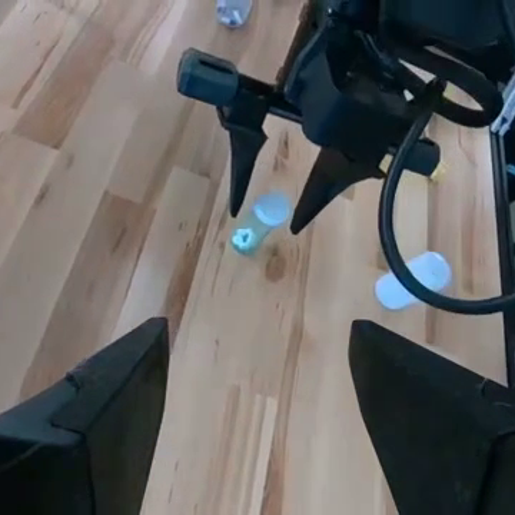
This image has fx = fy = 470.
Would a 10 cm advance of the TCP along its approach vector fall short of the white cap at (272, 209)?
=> yes
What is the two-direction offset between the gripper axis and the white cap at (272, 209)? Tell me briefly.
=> You'd move 2.3 cm right and 2.5 cm down.
